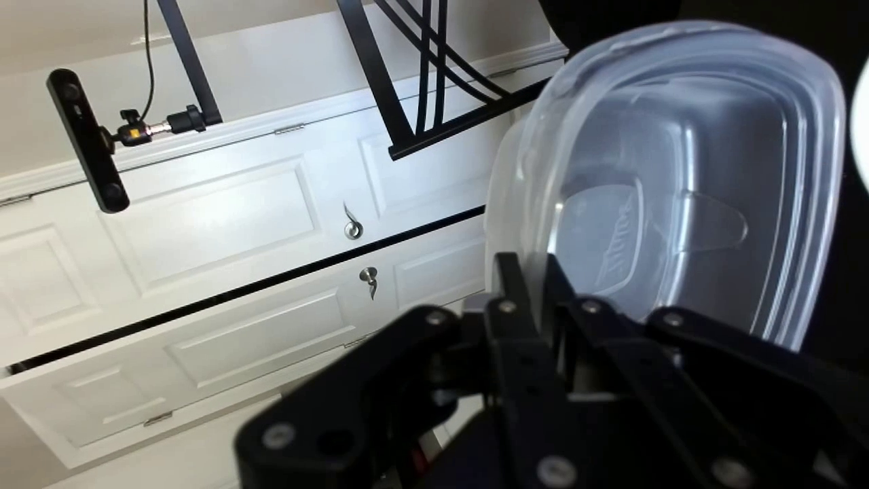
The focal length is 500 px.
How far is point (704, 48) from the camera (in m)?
0.16
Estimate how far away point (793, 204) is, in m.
0.19
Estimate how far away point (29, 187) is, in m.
1.22
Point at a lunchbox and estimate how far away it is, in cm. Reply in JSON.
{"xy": [686, 170], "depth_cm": 20.4}
